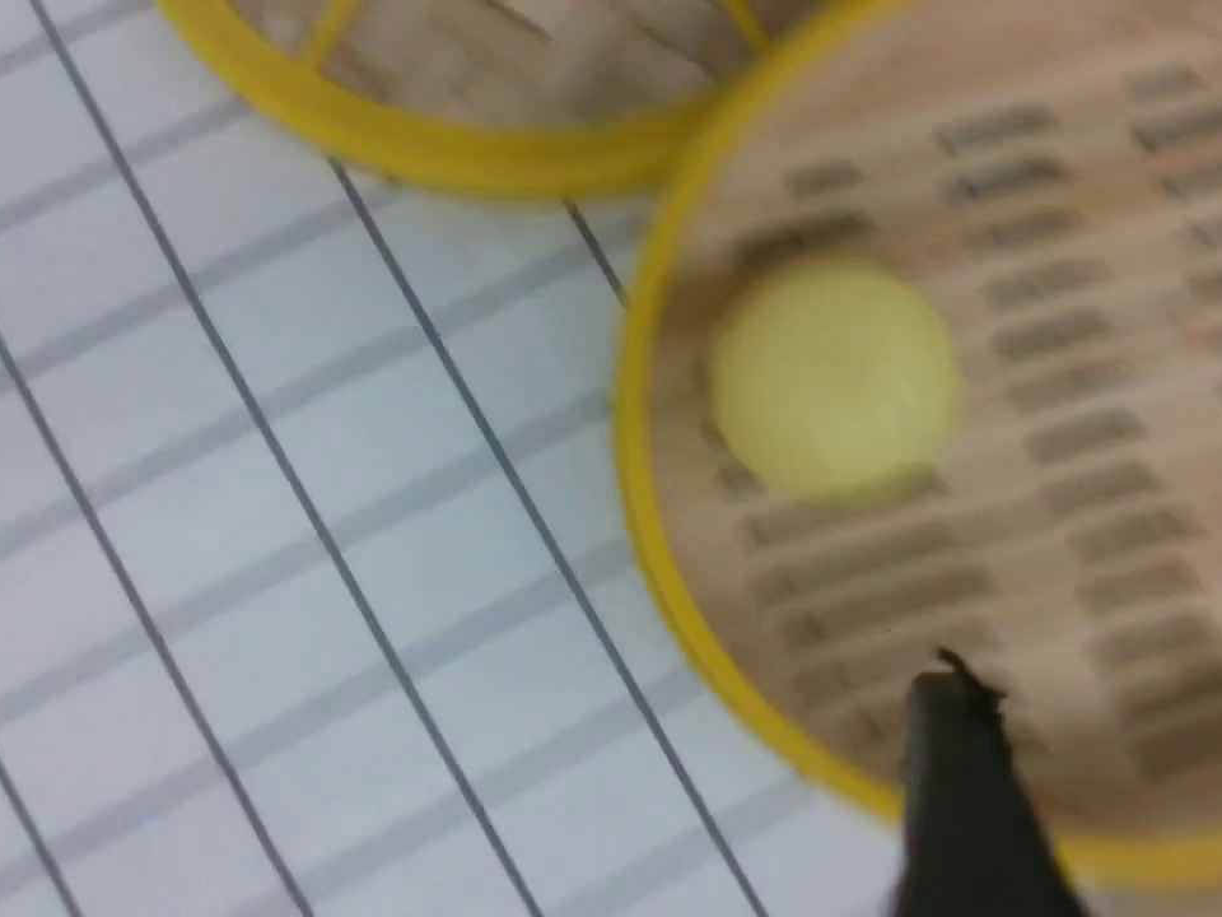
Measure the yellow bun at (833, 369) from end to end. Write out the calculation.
Physical span ≈ 5.2 cm
Endpoints: (824, 259), (845, 492)
Span in the image = √((845 - 824)² + (492 - 259)²) = 234 px
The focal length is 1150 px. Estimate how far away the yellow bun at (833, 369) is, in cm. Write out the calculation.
Depth = focal length × physical span / span in the image = 1150 × 5.2 / 234 = 25.6 cm
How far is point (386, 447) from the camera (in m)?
0.292
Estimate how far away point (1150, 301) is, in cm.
27.6
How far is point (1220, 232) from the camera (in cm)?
27.9
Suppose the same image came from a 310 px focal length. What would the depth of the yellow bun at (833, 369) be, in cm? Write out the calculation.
Depth = focal length × physical span / span in the image = 310 × 5.2 / 234 = 6.9 cm
